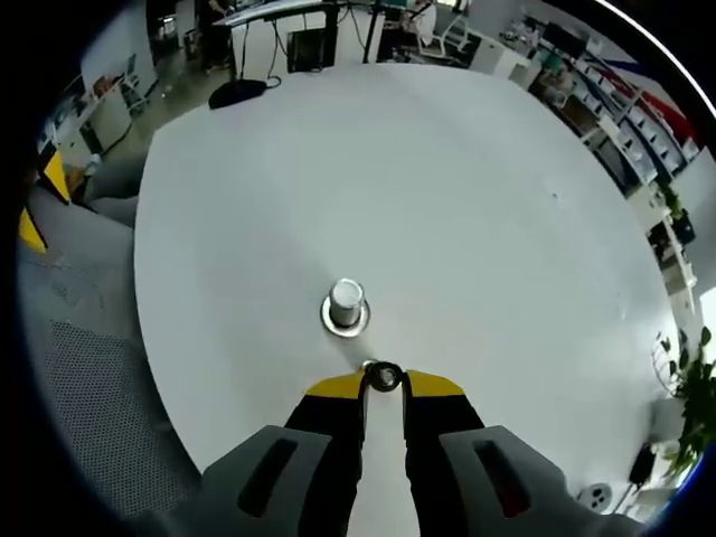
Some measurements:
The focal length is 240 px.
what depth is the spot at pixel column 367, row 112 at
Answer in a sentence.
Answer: The camera sees the spot at pixel column 367, row 112 at a depth of 30.6 cm.
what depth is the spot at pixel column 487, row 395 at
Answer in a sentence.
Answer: The camera sees the spot at pixel column 487, row 395 at a depth of 17.5 cm.
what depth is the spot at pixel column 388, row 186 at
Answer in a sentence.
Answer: The camera sees the spot at pixel column 388, row 186 at a depth of 24.7 cm.
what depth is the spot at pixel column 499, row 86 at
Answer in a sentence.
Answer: The camera sees the spot at pixel column 499, row 86 at a depth of 53.6 cm.
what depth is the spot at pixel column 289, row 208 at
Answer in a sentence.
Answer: The camera sees the spot at pixel column 289, row 208 at a depth of 21.7 cm.
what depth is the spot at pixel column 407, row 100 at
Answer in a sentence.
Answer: The camera sees the spot at pixel column 407, row 100 at a depth of 34.6 cm.
